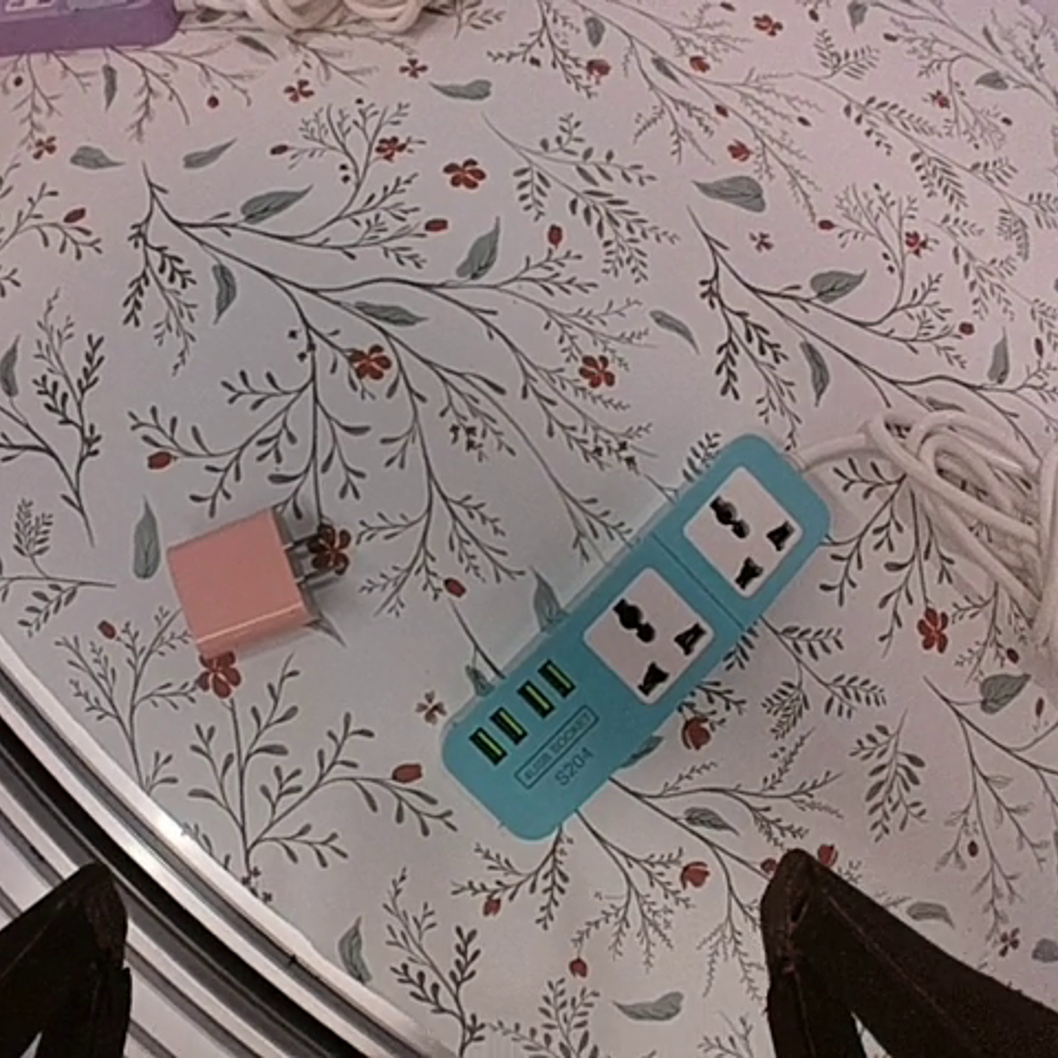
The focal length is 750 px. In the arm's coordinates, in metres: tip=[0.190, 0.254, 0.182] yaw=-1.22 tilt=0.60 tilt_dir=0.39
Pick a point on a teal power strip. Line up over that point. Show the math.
Teal power strip: pixel (642, 638)
Going straight down, the gripper lands at: (453, 764)
Gap right in the image ≈ 0.063 m
Gap up in the image ≈ 0.040 m
Image right, in the arm's axes = (cos(yaw), sin(yaw)) = (cos(-1.22), sin(-1.22)) = (0.344, -0.939)
Image up, in the arm's axes = (-sin(yaw), cos(yaw)) = (0.939, 0.344)
Move = gap right · image right + gap up · image up = 0.063 · (0.344, -0.939) + 0.040 · (0.939, 0.344) = (0.059, -0.045) m
Goal = tip + move = (0.190, 0.254) + (0.059, -0.045) = (0.249, 0.209) m
Distance to move = √(0.059² + (-0.045)²) = 0.074 m
Lined up before the move (within 0.02 m)? 0.074 ≥ 0.02, so no
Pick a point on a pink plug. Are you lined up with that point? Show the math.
Pink plug: pixel (245, 594)
Going straight down, the gripper lands at: (453, 764)
Gap right in the image ≈ -0.070 m
Gap up in the image ≈ 0.057 m
Image right, in the arm's axes = (cos(yaw), sin(yaw)) = (cos(-1.22), sin(-1.22)) = (0.344, -0.939)
Image up, in the arm's axes = (-sin(yaw), cos(yaw)) = (0.939, 0.344)
Move = gap right · image right + gap up · image up = -0.070 · (0.344, -0.939) + 0.057 · (0.939, 0.344) = (0.029, 0.085) m
Goal = tip + move = (0.190, 0.254) + (0.029, 0.085) = (0.219, 0.339) m
Distance to move = √(0.029² + 0.085²) = 0.090 m
Lined up (within 0.02 m)? 0.090 ≥ 0.02, so no
